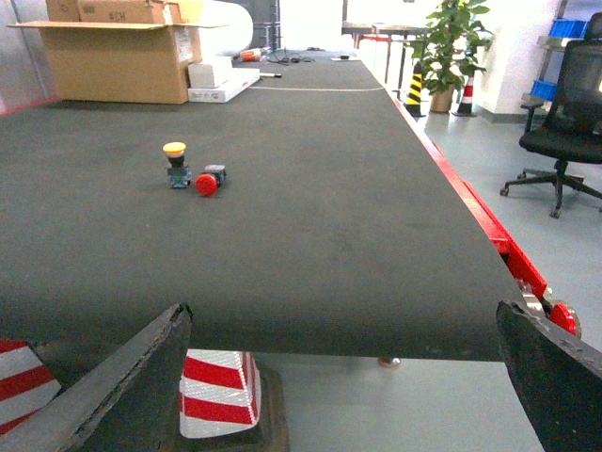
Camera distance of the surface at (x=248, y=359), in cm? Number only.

105.1

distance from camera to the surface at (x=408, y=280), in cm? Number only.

48.3

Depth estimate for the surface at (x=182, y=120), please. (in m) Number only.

1.146

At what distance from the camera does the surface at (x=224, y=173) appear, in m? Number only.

0.729

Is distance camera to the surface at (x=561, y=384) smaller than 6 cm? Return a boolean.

false

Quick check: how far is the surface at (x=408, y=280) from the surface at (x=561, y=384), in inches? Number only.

16.2

